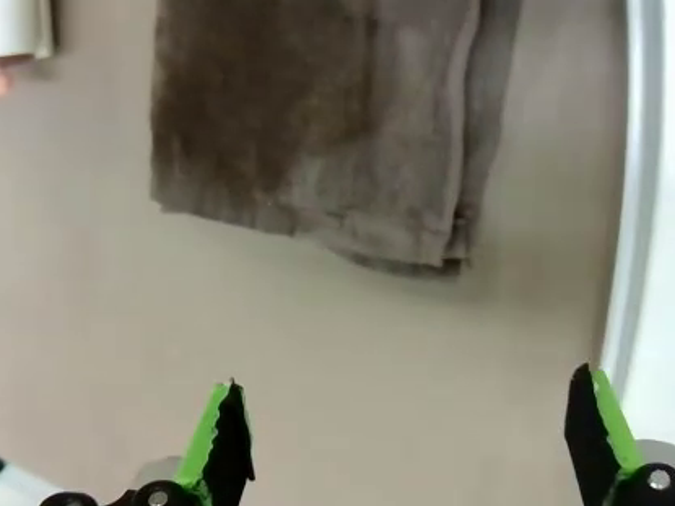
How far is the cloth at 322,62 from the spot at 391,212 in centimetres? 6.7 centimeters.
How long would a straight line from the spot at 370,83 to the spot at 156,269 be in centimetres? 16.0 centimeters.
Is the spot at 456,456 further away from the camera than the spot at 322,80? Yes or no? Yes.
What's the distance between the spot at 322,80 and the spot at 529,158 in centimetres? 9.0 centimeters.
